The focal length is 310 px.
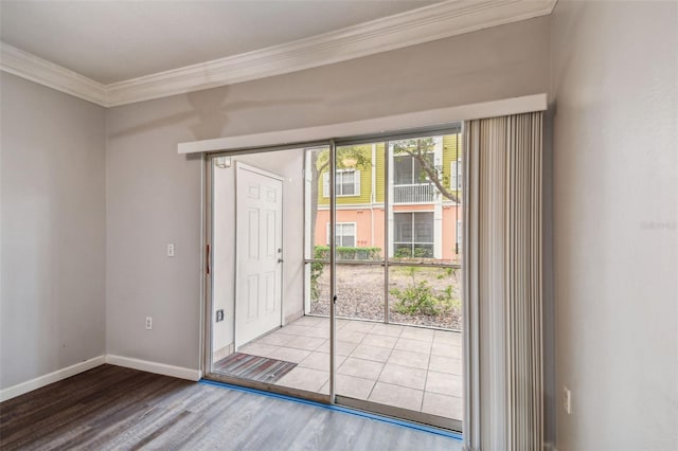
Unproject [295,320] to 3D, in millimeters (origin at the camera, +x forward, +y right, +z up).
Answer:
(3434, -494, -1065)

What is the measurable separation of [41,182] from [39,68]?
3.08ft

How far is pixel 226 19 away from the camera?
6.70 ft

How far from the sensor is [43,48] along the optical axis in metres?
2.35

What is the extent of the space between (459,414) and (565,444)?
2.44 feet

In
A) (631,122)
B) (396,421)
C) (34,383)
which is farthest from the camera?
(34,383)

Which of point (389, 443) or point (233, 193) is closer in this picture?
point (389, 443)

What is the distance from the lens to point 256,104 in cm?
254

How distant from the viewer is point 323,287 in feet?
10.1

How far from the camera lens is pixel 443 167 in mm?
3361

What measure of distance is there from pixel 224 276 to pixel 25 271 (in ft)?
4.96

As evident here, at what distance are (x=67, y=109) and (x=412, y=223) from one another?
3.68 meters

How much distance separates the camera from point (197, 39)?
7.42 ft

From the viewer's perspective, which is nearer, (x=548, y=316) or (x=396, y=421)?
(x=548, y=316)

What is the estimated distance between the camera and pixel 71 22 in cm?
207

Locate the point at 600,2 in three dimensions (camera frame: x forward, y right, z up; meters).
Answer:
(1.21, 1.03, 0.88)

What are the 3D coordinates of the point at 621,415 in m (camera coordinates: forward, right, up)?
(1.05, 0.97, -0.66)

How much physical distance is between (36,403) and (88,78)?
275cm

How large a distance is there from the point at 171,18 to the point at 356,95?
1331 millimetres

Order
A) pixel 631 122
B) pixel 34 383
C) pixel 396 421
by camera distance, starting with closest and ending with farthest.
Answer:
pixel 631 122
pixel 396 421
pixel 34 383

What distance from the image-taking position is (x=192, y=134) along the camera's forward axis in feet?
9.07

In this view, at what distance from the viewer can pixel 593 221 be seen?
1276mm

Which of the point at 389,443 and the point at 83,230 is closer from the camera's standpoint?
the point at 389,443
